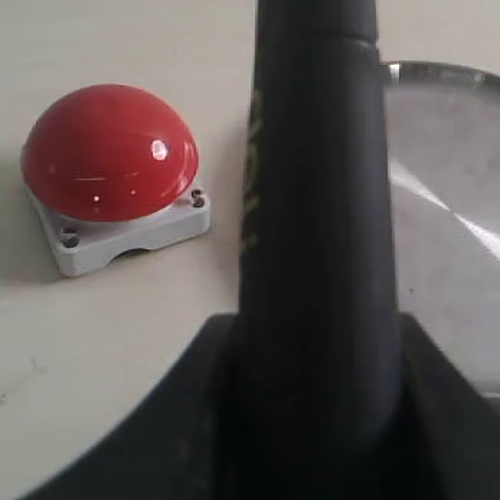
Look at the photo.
Determine whether the red button is narrower than 0.2 m.
=> yes
Find the distance between the red button and the camera. Roughly is fine.
=> approx. 0.37 m
